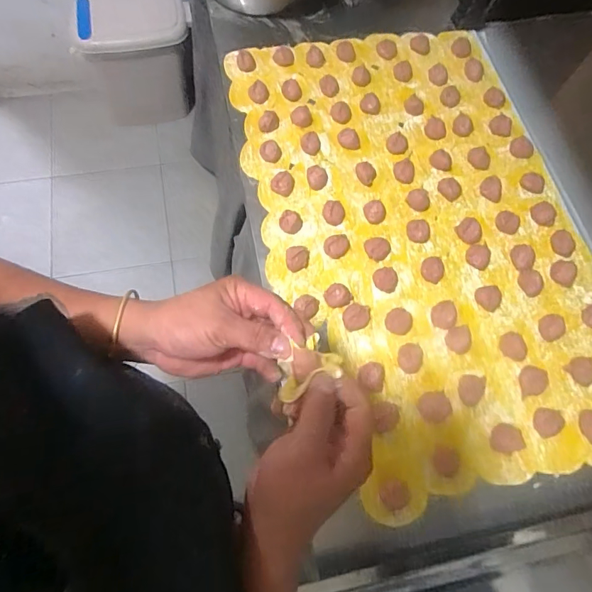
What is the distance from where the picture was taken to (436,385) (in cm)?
60.6

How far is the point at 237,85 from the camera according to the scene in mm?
698

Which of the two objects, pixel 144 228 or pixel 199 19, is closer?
pixel 199 19

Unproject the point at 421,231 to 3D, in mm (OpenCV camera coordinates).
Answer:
(181, -101, 659)

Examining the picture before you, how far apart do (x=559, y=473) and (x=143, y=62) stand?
1.521 meters

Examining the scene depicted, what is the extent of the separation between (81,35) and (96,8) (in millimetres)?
93

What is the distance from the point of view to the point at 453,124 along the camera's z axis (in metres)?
0.738

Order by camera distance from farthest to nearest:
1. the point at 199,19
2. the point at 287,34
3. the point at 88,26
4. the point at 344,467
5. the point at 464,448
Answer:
the point at 88,26 → the point at 199,19 → the point at 287,34 → the point at 464,448 → the point at 344,467

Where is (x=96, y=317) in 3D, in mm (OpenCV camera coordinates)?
(-176, 18, 371)

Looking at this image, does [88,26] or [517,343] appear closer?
[517,343]

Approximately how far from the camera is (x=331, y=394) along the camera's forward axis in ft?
1.174

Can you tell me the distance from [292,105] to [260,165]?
5.10 inches

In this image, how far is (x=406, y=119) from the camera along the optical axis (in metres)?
0.732

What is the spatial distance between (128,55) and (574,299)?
51.09 inches

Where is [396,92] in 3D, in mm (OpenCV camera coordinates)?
(175, -361, 750)

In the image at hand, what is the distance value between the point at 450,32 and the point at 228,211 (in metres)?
0.629

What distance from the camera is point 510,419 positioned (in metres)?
0.612

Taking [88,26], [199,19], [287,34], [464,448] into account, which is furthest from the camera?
[88,26]

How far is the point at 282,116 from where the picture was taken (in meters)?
0.697

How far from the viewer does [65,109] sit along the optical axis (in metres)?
1.520

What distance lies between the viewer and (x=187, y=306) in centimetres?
36.7

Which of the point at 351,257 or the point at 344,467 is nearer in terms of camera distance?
the point at 344,467

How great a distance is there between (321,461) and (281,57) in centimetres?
66.9
